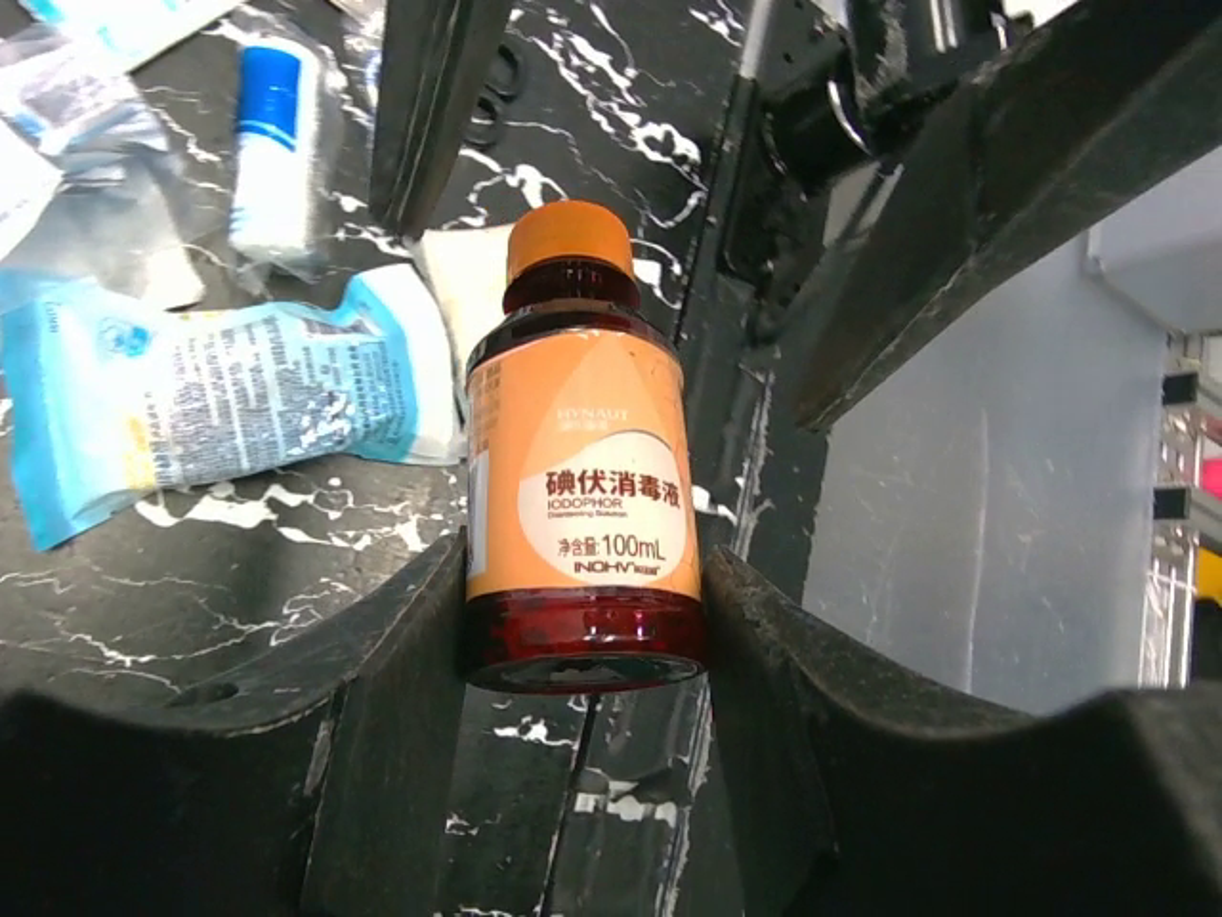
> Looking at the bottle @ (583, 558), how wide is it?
Side to side, the width of the bottle @ (583, 558) is about 4.0 cm.
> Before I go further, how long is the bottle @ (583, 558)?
At full length, the bottle @ (583, 558) measures close to 10.0 cm.
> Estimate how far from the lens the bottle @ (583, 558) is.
The bottle @ (583, 558) has a depth from the camera of 11.9 cm.
